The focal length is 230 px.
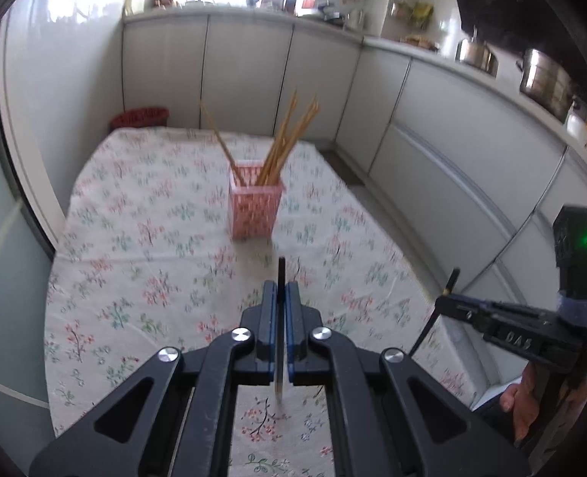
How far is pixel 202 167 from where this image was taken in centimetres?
48.3

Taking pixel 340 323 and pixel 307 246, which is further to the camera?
pixel 307 246

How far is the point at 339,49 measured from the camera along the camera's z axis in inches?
35.49

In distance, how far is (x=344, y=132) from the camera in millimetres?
1253

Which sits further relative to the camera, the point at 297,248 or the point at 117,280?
the point at 297,248

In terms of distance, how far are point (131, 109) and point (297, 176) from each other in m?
0.894

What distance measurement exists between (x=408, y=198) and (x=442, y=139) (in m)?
0.307

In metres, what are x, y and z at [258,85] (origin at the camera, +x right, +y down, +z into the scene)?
(-0.164, -0.743, 0.952)

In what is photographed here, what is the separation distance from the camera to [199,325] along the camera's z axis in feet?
0.858

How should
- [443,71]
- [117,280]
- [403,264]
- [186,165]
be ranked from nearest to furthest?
[117,280], [403,264], [186,165], [443,71]

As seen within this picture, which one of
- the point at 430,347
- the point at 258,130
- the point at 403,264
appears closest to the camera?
the point at 430,347

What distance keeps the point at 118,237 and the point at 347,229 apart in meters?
0.419

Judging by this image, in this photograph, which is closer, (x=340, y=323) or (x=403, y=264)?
(x=340, y=323)

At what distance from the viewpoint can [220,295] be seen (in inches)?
11.74

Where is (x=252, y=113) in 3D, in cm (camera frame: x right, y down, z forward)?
(-20.7, -63.8, 106.5)

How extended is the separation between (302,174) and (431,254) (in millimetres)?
658

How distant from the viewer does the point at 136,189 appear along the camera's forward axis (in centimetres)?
39.0

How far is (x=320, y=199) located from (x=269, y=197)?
0.189 metres

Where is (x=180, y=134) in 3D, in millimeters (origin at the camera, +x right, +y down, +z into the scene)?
(-300, -278, 531)

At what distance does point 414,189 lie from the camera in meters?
0.873

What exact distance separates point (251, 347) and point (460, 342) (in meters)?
0.948

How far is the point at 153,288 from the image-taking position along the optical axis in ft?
0.903

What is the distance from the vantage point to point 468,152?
59.7 cm
